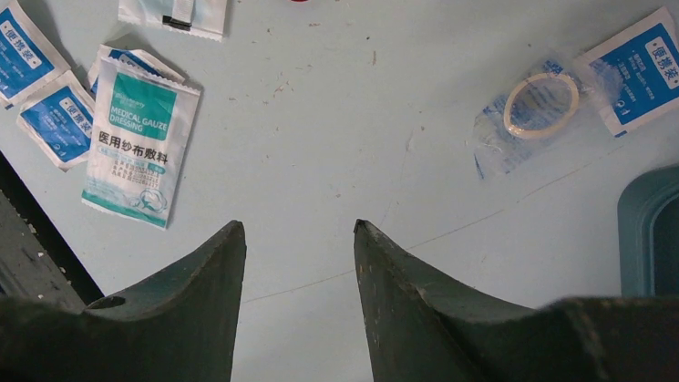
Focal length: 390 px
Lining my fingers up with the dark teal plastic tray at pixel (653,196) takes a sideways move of 18.8 centimetres right.
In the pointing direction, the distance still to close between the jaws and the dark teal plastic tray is 4.3 centimetres.
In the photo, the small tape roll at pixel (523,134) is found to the right of the gripper.
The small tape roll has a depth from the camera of 20.5 centimetres.
